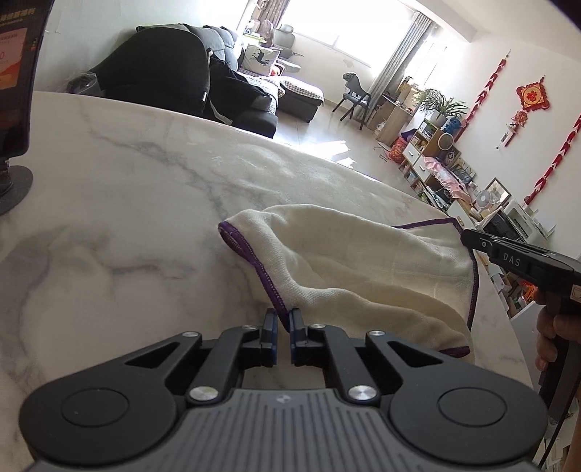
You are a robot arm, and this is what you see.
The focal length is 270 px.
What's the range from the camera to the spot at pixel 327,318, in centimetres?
The depth is 15.7 cm.
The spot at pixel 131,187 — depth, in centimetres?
Close to 22.4 cm.
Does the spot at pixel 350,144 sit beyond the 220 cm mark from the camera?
yes
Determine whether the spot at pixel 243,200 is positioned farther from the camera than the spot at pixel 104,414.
yes
